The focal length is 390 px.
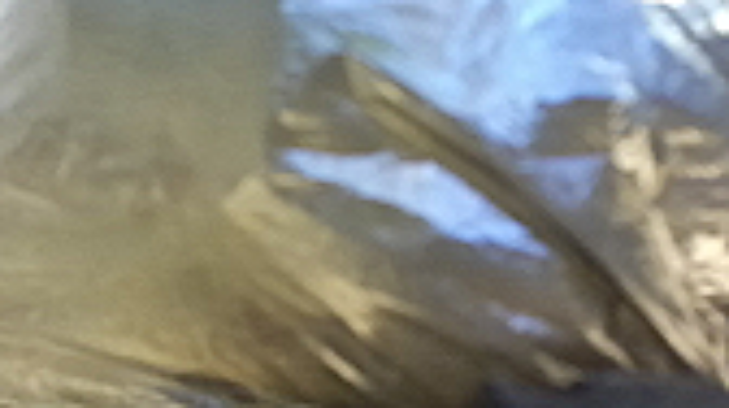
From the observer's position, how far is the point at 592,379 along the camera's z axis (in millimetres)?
238

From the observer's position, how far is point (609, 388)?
0.219 metres

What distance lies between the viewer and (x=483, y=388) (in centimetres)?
24.9

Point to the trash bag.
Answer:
(318, 271)

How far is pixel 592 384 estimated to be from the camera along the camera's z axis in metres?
0.231
